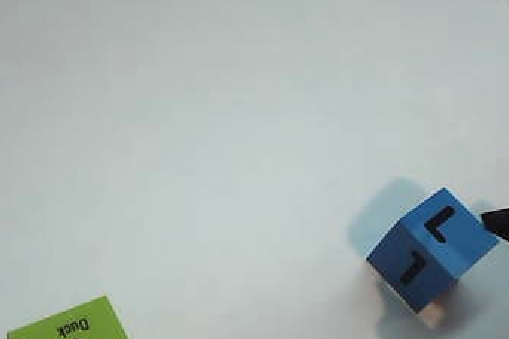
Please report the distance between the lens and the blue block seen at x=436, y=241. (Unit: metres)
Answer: 0.422 metres
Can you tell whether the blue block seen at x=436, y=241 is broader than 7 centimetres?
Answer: No
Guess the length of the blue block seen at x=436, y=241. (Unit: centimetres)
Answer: 7.0 centimetres
